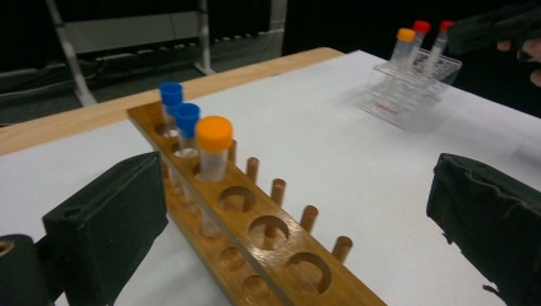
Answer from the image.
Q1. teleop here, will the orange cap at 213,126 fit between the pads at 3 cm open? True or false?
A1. True

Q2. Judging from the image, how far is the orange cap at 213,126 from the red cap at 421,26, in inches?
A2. Approx. 15.9 in

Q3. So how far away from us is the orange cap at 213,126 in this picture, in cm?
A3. Approx. 15.5 cm

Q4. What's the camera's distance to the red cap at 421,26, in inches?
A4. Approx. 16.2 in

